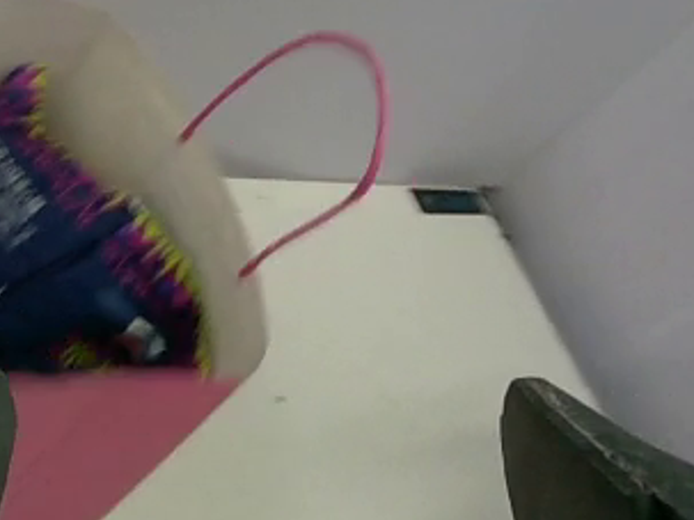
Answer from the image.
distance from camera to point <546, 344>?
A) 6.2 inches B) 11.2 inches C) 36.9 inches D) 20.4 inches
C
how far apart point <665, 427> and point <296, 374>
A) 11.3 inches B) 17.4 inches C) 7.3 inches
B
Let me check the distance from point <546, 344> to point <92, 269>.
A) 52.6 inches B) 109.3 inches C) 12.2 inches D) 25.3 inches
D
What's the depth of point <404, 147> in this frame?
A) 36.0 inches B) 306.8 inches C) 150.3 inches D) 73.6 inches
A
Determine whether point <296, 374> is located at a distance greater than 20 inches from the camera.
A) No B) Yes
B
